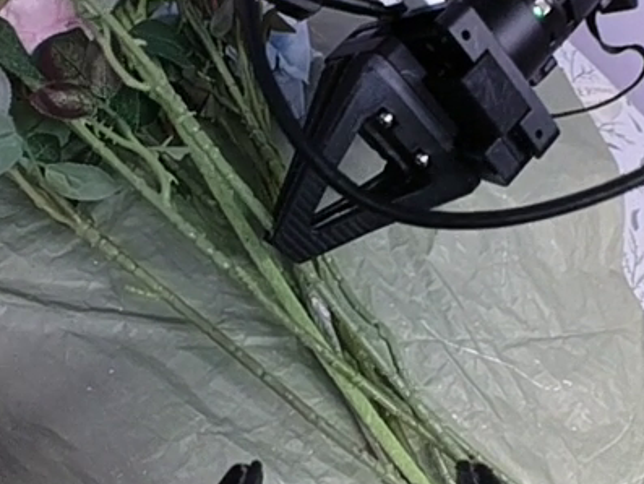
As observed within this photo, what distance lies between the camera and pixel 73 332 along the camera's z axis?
207 millimetres

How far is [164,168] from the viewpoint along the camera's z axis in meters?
0.245

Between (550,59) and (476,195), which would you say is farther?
(476,195)

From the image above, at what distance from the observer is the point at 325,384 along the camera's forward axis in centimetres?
23.8

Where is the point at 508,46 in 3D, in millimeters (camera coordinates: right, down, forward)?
(69, -73, 189)

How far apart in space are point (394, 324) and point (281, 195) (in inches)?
3.68

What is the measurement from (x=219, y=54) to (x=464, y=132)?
149mm

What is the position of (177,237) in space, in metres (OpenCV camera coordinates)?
(-0.068, -0.002, 0.253)

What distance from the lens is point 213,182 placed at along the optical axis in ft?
0.785

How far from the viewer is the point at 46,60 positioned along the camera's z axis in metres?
0.216

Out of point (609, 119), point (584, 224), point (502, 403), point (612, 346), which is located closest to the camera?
point (502, 403)

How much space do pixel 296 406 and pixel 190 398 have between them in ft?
0.146

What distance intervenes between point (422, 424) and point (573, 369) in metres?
0.105

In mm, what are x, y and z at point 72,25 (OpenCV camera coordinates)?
(-122, -102, 234)

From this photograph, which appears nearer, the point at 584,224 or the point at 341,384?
the point at 341,384

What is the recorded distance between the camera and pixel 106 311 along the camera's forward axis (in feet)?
0.716

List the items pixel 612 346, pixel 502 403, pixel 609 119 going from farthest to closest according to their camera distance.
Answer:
pixel 609 119
pixel 612 346
pixel 502 403

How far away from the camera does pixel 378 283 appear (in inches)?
10.72

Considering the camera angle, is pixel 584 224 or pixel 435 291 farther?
pixel 584 224

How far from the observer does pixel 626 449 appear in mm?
264

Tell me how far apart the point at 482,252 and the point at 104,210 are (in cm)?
19.6

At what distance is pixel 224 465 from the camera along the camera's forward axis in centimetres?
20.0

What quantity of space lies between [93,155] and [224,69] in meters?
0.087
